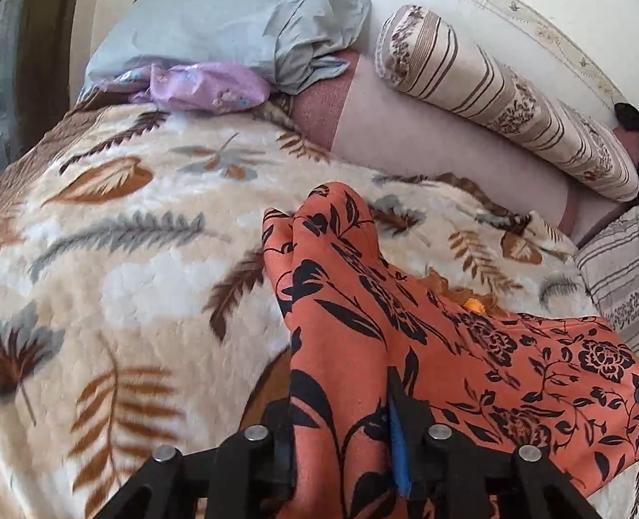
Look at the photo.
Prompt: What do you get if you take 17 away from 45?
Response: Taking 17 away from 45 leaves 28.

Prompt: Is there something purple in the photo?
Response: Yes, a purple patterned cloth.

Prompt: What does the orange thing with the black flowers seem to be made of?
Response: Thin woven fabric

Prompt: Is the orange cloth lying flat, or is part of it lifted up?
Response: Part of the orange cloth is lifted up near the gripper.

Prompt: How far into the scene is the spot at <501, 101>, counting from the camera?
Response: 427mm.

